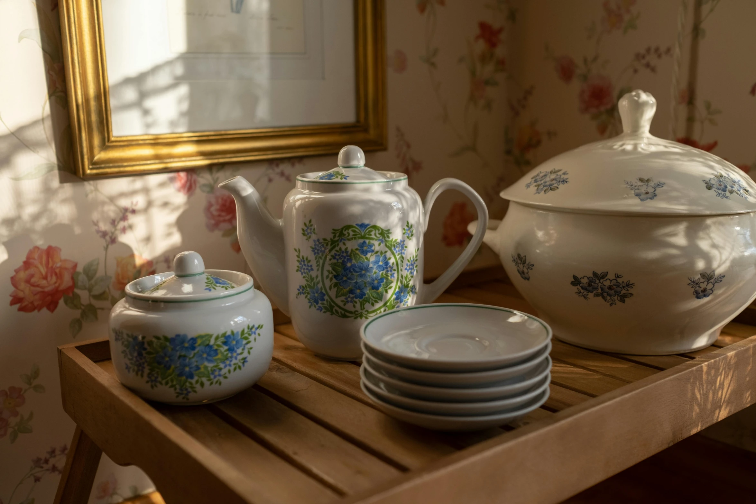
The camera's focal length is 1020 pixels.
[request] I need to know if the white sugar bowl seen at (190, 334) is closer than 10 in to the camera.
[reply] Nope
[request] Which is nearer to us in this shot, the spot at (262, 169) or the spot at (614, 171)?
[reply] The spot at (614, 171)
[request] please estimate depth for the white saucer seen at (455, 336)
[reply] 31.1 in
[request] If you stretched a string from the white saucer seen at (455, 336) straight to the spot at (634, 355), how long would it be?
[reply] 6.9 in
